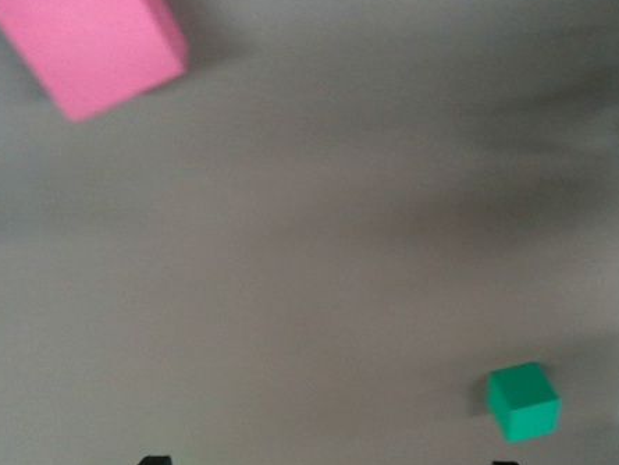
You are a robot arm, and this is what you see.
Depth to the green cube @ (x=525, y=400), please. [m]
That's 0.501 m.

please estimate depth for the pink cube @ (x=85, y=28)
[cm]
Somewhere near 23.1 cm.

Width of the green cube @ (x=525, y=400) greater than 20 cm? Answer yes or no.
No.

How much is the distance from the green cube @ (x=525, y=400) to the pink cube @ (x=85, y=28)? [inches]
They're about 17.3 in apart.

